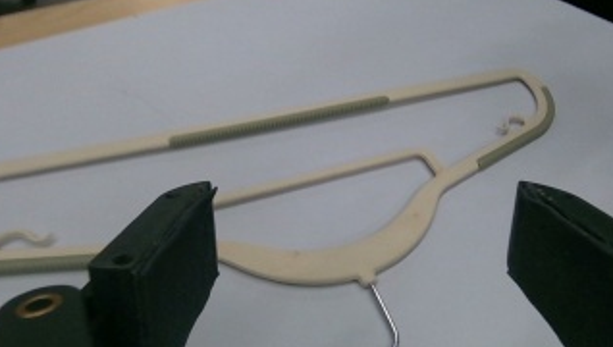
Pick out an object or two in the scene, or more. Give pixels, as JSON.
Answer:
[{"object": "thin wire hook", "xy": [396, 344]}]

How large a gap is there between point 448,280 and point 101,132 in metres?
0.22

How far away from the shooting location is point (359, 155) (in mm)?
260

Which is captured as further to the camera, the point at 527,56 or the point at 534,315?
the point at 527,56

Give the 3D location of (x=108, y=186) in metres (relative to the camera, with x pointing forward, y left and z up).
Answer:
(0.232, 0.108, -0.007)

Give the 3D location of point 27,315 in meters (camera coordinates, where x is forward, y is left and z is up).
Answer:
(0.063, 0.042, -0.021)

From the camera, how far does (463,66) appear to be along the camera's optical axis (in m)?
0.34

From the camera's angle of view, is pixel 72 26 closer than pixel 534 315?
No

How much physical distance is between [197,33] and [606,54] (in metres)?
0.36

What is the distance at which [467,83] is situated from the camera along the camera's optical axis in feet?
1.03

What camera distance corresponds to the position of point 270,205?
9.04 inches

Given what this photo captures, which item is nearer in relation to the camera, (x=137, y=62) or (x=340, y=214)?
(x=340, y=214)

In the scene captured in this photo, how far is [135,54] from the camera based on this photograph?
32.1 cm

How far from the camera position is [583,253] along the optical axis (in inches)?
2.88

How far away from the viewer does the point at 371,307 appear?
0.19m

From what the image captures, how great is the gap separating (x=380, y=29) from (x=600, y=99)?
18.6 centimetres

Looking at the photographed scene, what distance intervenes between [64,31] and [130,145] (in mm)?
197

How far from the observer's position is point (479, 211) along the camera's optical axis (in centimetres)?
23.5
